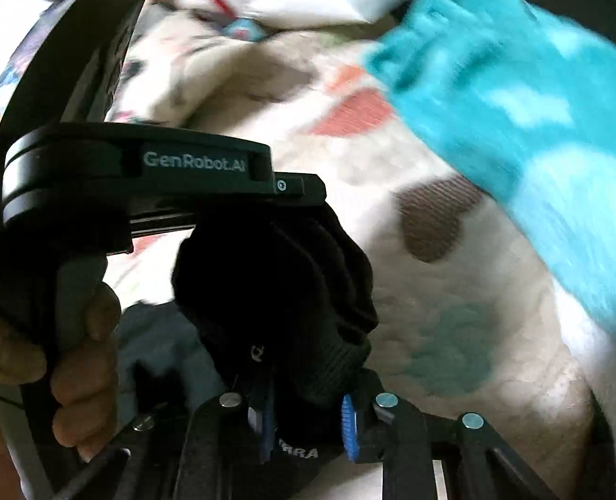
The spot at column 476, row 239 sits 16.9 centimeters from the camera.
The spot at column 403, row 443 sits 5.3 centimeters from the camera.
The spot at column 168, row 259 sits 32.4 centimeters from the camera.
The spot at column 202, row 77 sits 34.6 centimeters from the camera.
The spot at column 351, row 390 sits 8.2 centimeters from the camera.
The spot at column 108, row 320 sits 8.1 centimeters from the camera.
